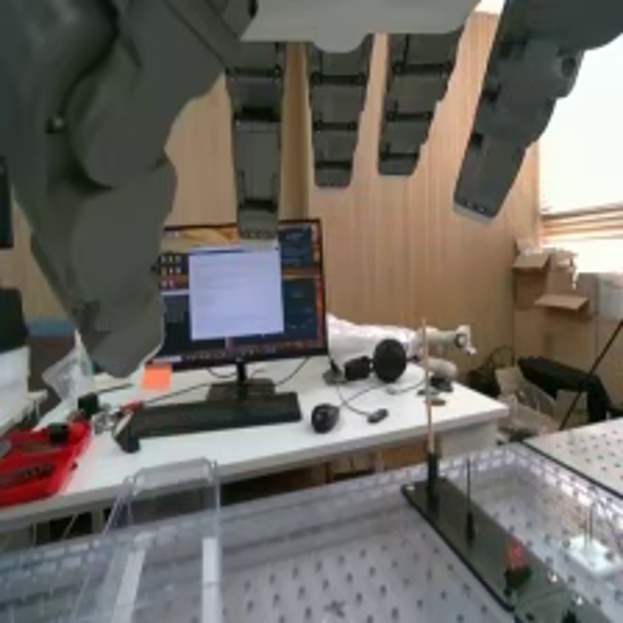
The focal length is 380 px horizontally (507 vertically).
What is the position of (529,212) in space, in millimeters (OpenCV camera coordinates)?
(1909, -653, 3369)

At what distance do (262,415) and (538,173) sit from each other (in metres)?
3.41

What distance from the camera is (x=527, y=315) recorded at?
3216 mm

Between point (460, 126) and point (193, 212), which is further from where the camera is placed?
point (460, 126)

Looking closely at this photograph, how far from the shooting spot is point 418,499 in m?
0.48

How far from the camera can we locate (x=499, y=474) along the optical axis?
53.8cm

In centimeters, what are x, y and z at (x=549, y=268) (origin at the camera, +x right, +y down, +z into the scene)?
(187.7, -25.2, 303.5)

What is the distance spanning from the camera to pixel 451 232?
3.14 m

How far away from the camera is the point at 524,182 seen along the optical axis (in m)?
3.35

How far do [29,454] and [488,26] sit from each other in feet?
12.64

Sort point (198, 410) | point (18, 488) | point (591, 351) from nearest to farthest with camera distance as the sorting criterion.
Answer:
1. point (18, 488)
2. point (198, 410)
3. point (591, 351)

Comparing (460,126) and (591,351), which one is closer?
(591,351)

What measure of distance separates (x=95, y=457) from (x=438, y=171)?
2.91 meters

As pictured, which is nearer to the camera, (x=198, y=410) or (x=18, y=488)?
(x=18, y=488)

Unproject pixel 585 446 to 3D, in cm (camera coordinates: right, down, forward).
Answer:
(43.1, 16.4, 60.2)

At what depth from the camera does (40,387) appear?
1.89 m

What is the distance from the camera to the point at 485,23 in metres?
3.26

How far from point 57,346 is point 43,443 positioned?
5.138ft

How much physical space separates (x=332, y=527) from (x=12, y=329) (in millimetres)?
1150

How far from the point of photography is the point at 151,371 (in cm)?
108.0

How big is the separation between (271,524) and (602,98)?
3648mm

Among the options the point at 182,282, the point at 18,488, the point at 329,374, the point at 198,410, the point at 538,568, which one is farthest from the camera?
the point at 329,374

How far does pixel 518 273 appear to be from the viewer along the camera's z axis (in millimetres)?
3323
